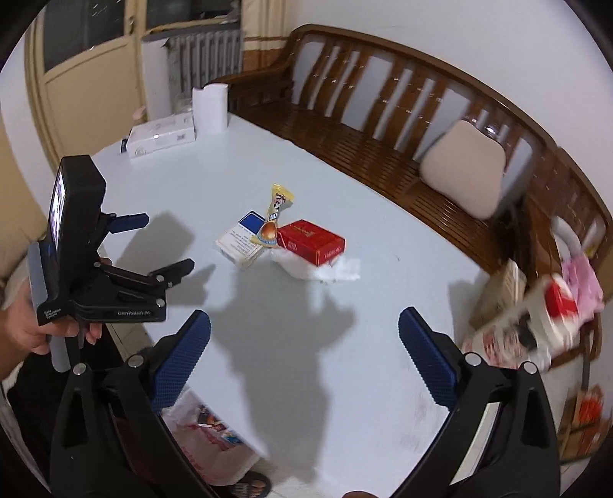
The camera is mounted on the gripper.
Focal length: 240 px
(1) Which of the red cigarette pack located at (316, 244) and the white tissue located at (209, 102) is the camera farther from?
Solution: The white tissue.
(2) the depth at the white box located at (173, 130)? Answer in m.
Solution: 0.461 m.
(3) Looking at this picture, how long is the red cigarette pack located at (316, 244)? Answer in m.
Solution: 0.091 m.
